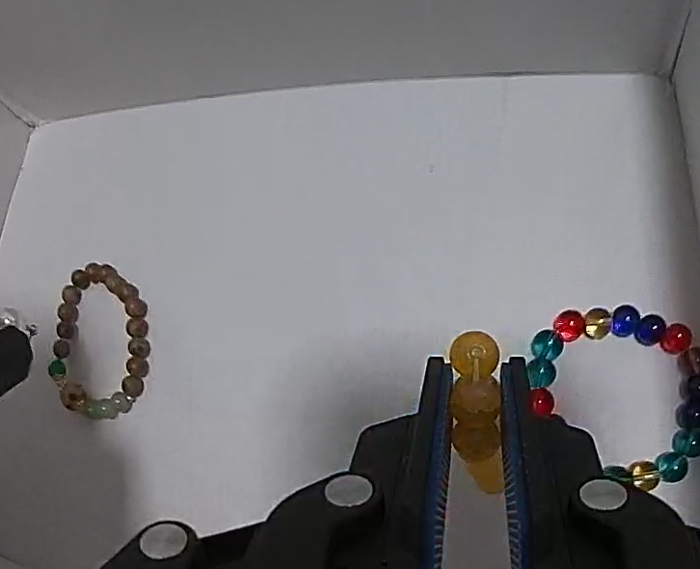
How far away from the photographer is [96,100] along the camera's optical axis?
0.27 meters

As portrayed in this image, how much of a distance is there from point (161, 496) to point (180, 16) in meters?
0.18

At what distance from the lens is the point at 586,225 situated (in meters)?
0.20

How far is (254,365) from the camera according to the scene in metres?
0.21

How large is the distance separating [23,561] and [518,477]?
247 millimetres

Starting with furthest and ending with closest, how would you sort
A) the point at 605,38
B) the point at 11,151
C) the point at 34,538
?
the point at 11,151
the point at 34,538
the point at 605,38

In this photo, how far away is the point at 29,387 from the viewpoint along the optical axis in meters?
0.24

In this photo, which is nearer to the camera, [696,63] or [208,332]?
[696,63]

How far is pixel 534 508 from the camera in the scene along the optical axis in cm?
7.3

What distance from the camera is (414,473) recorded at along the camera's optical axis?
0.275ft

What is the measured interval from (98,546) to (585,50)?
276mm

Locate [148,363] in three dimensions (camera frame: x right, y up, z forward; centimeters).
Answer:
(-8.1, -3.2, 22.6)

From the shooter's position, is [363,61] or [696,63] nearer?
[696,63]

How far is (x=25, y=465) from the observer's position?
23.2 cm

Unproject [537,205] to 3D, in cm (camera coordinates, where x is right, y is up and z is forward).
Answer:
(6.7, 2.8, 20.3)

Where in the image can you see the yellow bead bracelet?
(473,386)

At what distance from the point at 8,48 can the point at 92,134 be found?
0.211 ft

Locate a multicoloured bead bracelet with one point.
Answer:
[645, 328]

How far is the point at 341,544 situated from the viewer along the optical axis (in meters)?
0.07
